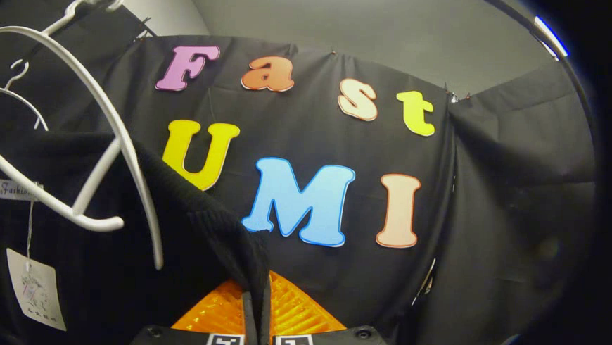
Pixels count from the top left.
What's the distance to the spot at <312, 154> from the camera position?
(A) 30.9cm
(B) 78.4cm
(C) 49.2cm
B
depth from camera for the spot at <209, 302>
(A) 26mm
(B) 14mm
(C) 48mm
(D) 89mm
D
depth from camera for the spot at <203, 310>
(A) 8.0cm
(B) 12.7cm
A
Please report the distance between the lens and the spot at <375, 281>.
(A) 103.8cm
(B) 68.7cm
B
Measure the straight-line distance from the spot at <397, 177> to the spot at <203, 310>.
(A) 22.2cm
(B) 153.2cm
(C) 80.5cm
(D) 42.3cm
C
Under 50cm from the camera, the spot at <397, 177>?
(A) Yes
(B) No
B
